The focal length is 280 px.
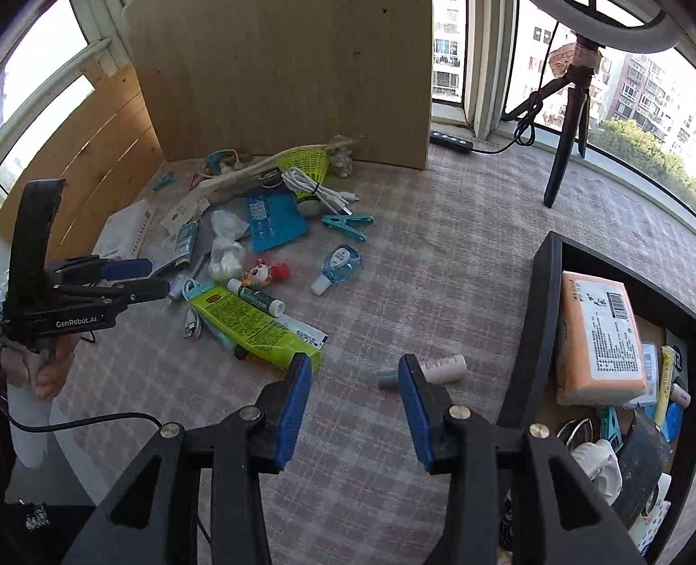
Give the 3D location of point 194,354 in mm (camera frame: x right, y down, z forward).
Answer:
(-163, 76, 256)

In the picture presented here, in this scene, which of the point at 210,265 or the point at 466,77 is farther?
the point at 466,77

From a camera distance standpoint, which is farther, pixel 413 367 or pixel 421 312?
pixel 421 312

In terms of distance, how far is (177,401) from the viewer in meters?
0.233

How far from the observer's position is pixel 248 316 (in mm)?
246

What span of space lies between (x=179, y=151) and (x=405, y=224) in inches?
19.16

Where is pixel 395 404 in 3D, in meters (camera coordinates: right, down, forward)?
(0.038, 0.099, 0.208)

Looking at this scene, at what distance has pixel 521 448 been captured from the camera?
0.195 ft

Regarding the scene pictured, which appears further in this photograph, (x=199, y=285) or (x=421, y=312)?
(x=199, y=285)

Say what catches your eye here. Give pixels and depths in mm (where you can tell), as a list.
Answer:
- tray [538,326]: 182 mm
- pink tube [439,369]: 197 mm
- orange packet [596,335]

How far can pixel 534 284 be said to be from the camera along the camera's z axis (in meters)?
0.220

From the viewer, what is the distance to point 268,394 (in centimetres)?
8.8

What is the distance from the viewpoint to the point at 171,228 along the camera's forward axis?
1.112 feet

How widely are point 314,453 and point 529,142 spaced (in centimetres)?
41.5

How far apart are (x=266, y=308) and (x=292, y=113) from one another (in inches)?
10.44

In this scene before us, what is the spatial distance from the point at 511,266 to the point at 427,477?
0.700ft

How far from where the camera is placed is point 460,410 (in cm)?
7.4

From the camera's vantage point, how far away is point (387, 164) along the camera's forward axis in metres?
0.341
